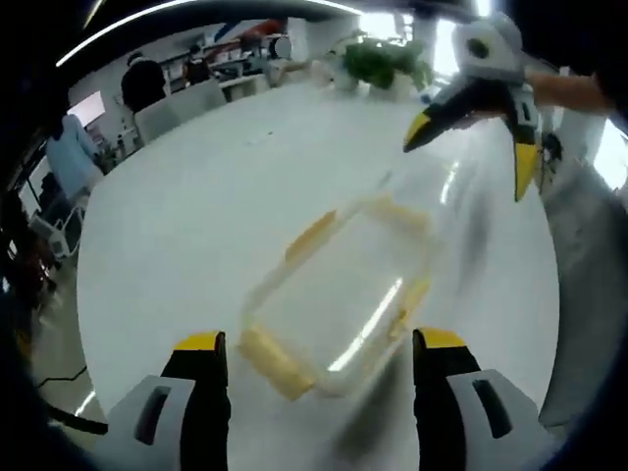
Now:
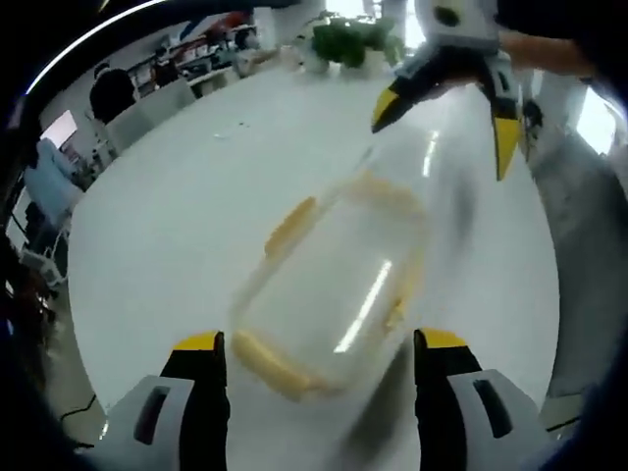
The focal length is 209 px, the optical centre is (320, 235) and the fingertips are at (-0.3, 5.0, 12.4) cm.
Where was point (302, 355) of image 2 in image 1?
[309, 356]
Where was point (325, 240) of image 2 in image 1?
[341, 252]
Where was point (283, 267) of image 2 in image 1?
[296, 273]
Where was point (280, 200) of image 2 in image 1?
[302, 210]
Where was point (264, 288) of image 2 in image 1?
[279, 291]
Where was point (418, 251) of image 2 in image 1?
[428, 271]
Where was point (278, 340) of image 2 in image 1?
[286, 341]
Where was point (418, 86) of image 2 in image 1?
[449, 113]
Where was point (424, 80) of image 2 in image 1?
[455, 108]
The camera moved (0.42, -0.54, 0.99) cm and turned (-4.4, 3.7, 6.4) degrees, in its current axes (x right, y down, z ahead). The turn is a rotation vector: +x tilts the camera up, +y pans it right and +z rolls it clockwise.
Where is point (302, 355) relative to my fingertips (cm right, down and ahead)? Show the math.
In image 1: (309, 356)
Lens distortion: noticeable, but triangulation still works here
Corrected for the turn = (309, 356) rotated by (4.4, -3.7, -6.4) degrees = (308, 337)
Disparity in y = 337 - 355 = -18 px
Pixels from centre = 337 - 235 = 102 px
Depth = (focal length * move down - pixels from centre * move ahead) / disparity = (209 * (-0.54) - 102 * 0.99) / (-18) = (-112.86 - 100.98) / (-18) = -213.84 / (-18) = 11.9 cm
Right of the camera: about -1.2 cm
Down from the camera: about 7.8 cm
From the fingertips = (right, down, depth) - fingertips = (-1.2, 7.8, 11.9) - (-0.3, 5.0, 12.4) = (-0.9, 2.8, -0.5) cm
Between the fingers? no
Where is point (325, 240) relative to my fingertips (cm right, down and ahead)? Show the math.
In image 1: (341, 252)
Lens distortion: small
Corrected for the turn = (341, 252) rotated by (4.4, -3.7, -6.4) degrees = (328, 234)
Disparity in y = 234 - 240 = -6 px, too small to triangulate
Depth by eye: about 18.0 cm
Right of the camera = (x - centre x) * depth / focal length = (325 - 320) * 18.0 / 209 = 0.4 cm
Down from the camera = (y - centre y) * depth / focal length = (240 - 235) * 18.0 / 209 = 0.4 cm
From the fingertips = (right, down, depth) - fingertips = (0.4, 0.4, 18.0) - (-0.3, 5.0, 12.4) = (0.7, -4.6, 5.6) cm
Between the fingers? no
